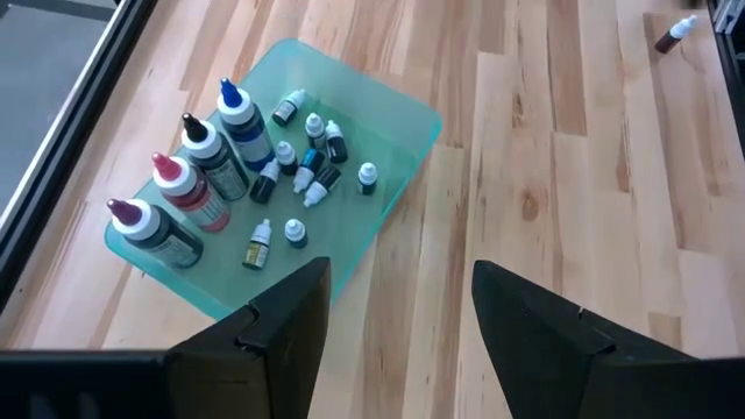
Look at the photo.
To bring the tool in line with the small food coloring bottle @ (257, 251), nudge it left.
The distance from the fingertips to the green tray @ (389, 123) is three hundred twenty-four millimetres.
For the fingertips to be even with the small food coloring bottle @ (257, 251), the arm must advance two hundred seventeen millimetres.
